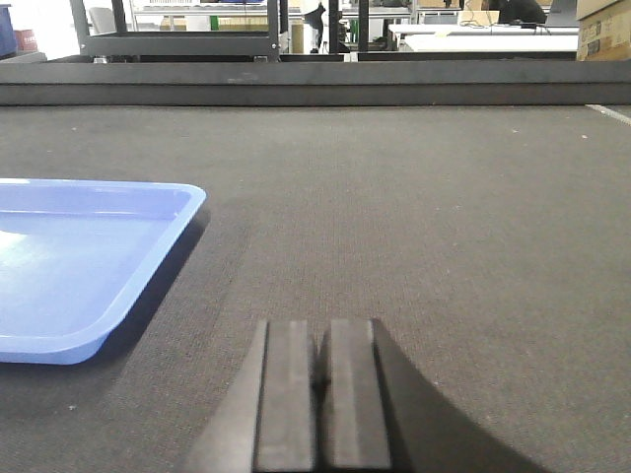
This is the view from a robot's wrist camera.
In the comparison between the surface at <111, 311> and the surface at <626, 128>, the closer to the camera is the surface at <111, 311>.
The distance between the lens and the surface at <436, 456> is 6.6 centimeters.
For the surface at <521, 268> versus the surface at <542, 345>, the deeper object is the surface at <521, 268>.
Comparing the surface at <524, 178> and the surface at <457, 268>, the smaller distance from the camera belongs to the surface at <457, 268>.
As the crow flies, the surface at <111, 311> to the surface at <521, 268> is 31.2 centimeters.
